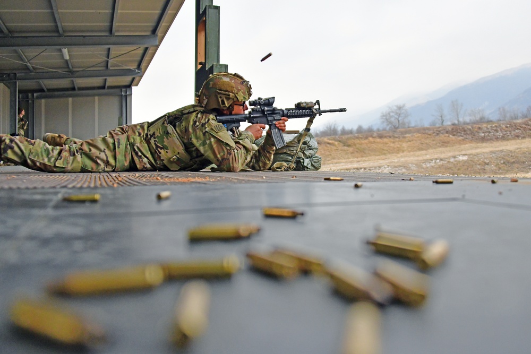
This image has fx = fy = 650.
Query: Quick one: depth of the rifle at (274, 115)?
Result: Approx. 378.0 cm
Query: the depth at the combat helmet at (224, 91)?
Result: Approx. 348.4 cm
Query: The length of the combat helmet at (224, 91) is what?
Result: Approx. 28.6 cm
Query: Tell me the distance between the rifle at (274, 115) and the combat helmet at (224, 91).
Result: Approx. 41.5 cm
